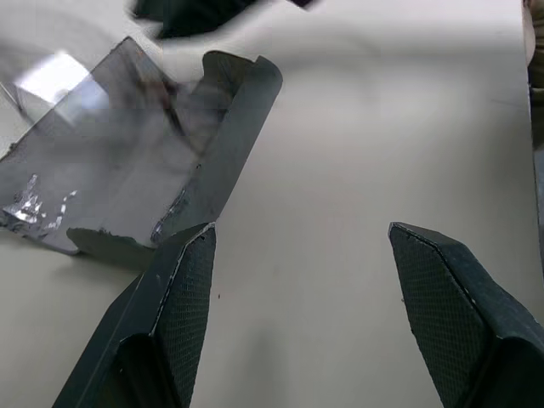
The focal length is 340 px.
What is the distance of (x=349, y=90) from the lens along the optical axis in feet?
0.811

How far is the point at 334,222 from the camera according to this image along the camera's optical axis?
182 mm

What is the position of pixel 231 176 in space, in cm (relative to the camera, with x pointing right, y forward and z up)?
(-2.1, 18.0, 1.5)

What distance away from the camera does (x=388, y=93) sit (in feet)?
0.800

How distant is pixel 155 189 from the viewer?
0.667ft

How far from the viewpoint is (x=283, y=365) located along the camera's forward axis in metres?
0.134

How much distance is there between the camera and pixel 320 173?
20.3 cm

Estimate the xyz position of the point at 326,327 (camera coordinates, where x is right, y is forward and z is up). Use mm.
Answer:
(23, 142, -52)

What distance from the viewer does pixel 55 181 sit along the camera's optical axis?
20.8cm

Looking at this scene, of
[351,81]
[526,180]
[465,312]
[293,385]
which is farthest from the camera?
[351,81]

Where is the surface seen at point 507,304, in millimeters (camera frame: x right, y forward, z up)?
(43, 61, -18)

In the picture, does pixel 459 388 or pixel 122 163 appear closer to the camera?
pixel 459 388

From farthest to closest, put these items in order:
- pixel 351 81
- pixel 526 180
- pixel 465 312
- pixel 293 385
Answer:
1. pixel 351 81
2. pixel 526 180
3. pixel 293 385
4. pixel 465 312

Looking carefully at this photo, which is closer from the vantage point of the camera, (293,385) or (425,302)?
(425,302)

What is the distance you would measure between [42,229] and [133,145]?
0.074 m

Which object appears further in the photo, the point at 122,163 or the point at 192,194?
the point at 122,163

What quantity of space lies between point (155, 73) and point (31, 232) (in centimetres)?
13.7

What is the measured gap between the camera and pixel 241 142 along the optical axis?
7.33 inches

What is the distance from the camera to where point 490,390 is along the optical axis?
0.197 ft

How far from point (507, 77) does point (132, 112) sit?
278mm
